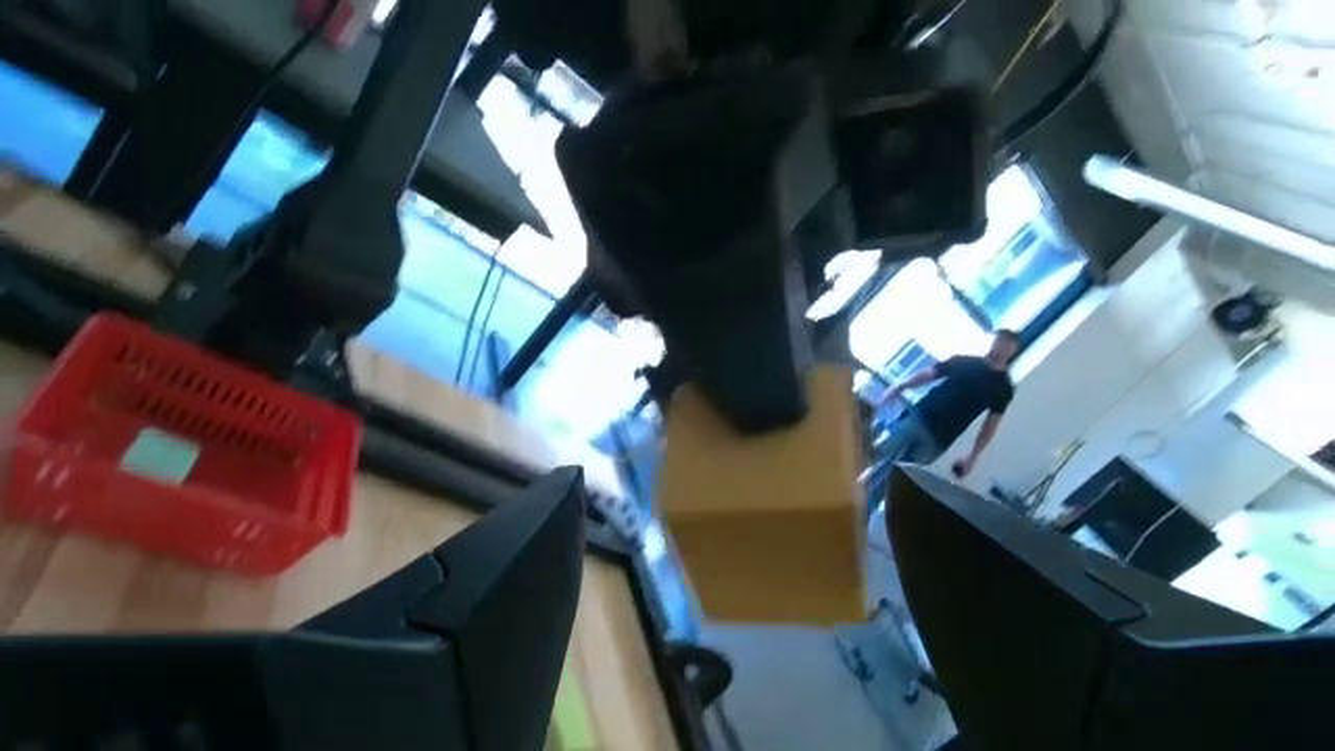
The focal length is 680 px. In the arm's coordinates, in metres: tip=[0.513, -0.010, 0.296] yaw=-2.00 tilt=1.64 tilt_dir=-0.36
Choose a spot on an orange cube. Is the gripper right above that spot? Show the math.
Orange cube: at (770, 512)
Where the gripper would land: (748, 493)
Gap right in the picture ~ 0.001 m
Gap up in the picture ~ -0.011 m
Picture right, in the arm's axes = (cos(yaw), sin(yaw)) = (cos(-2.00), sin(-2.00)) = (-0.416, -0.909)
Picture up, in the arm's axes = (-sin(yaw), cos(yaw)) = (0.909, -0.416)
Move = gap right * picture right + gap up * picture up = 0.001 * (-0.416, -0.909) + (-0.011) * (0.909, -0.416) = (-0.010, 0.004) m
Goal = tip + move = (0.513, -0.010) + (-0.010, 0.004) = (0.503, -0.006) m
Distance to move = sqrt((-0.010)**2 + 0.004**2) = 0.011 m
Lined up (within 0.02 m)? 0.011 < 0.02, so yes
